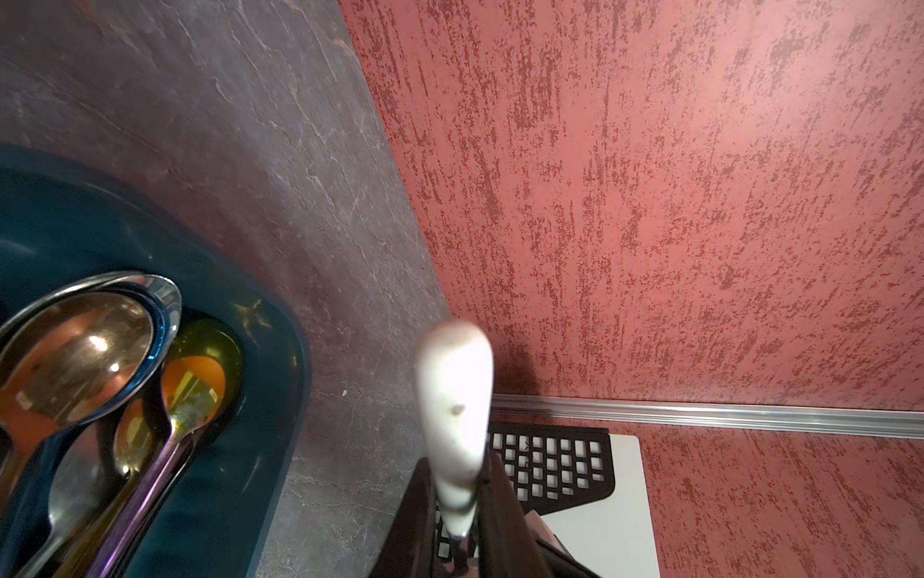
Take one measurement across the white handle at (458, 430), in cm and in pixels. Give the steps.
Actual size ≈ 1.5 cm
Opposite edges: (422, 430), (487, 430)
Size in the image = 487 − 422 = 65 px
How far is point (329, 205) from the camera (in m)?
0.32
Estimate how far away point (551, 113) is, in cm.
39.1
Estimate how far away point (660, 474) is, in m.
0.67
